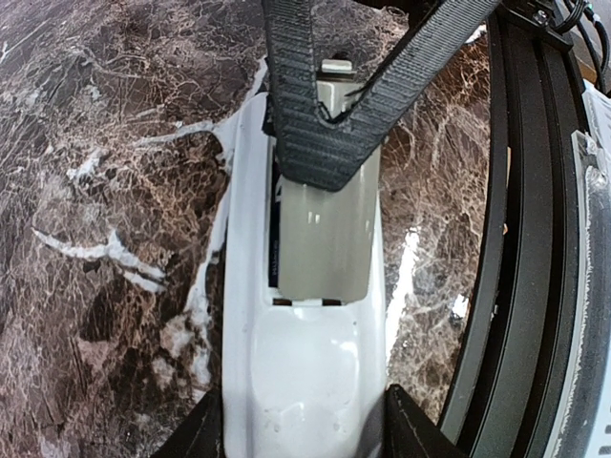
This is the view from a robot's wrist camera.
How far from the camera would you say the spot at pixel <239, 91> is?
136 millimetres.

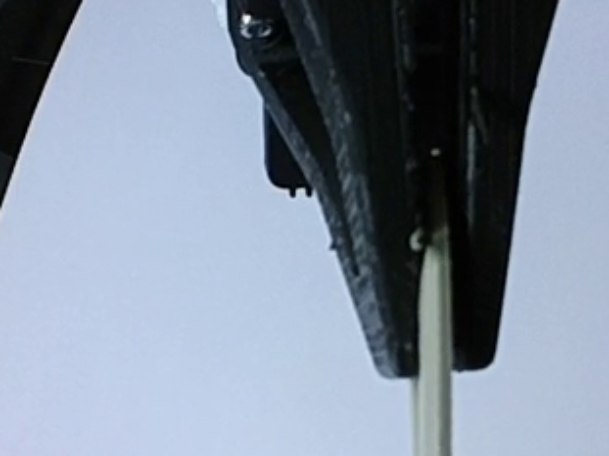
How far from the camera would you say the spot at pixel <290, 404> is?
713 millimetres.

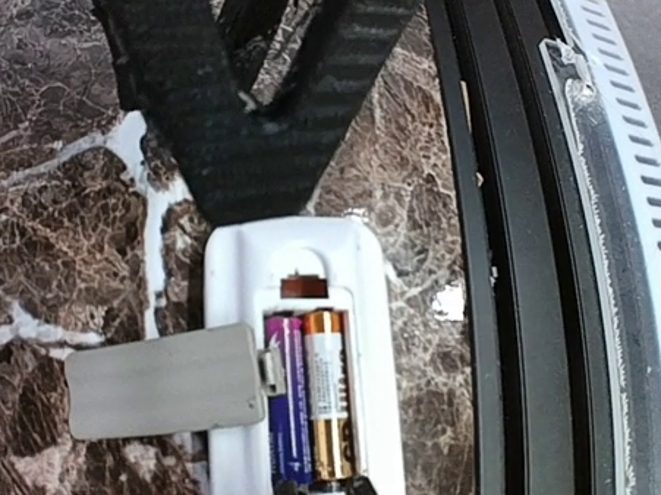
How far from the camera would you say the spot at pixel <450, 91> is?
190 millimetres.

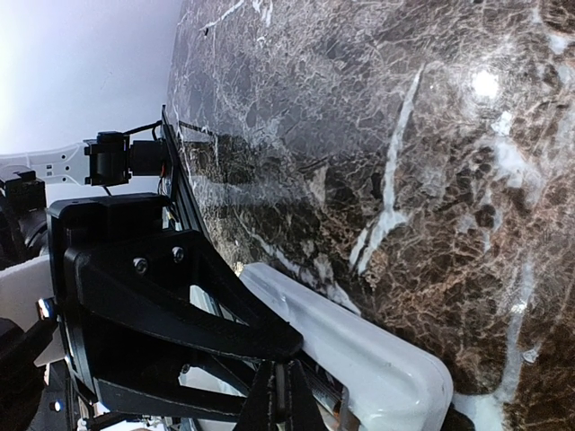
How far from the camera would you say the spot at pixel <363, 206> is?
104 millimetres.

